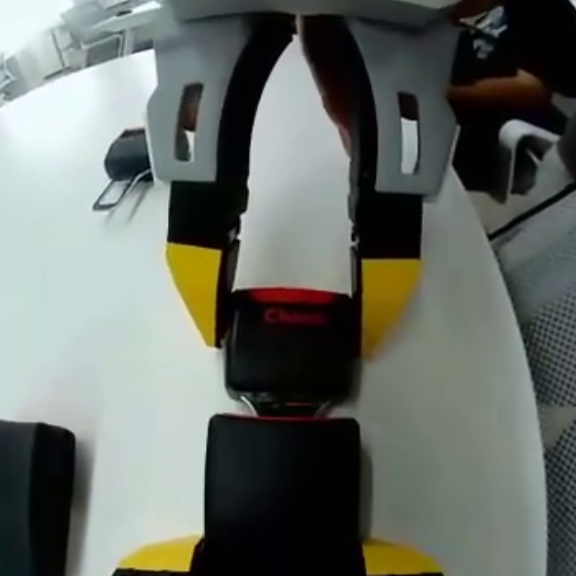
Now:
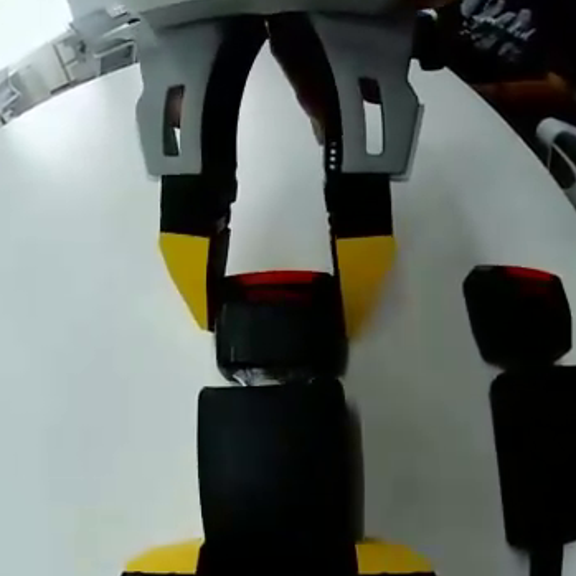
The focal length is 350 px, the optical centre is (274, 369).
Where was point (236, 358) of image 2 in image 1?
moved
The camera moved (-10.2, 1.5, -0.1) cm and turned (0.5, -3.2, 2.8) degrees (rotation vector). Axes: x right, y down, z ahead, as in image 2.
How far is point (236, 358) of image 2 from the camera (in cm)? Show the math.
In image 1: it moved, so can't triangulate
Estimated depth ≈ 13.1 cm
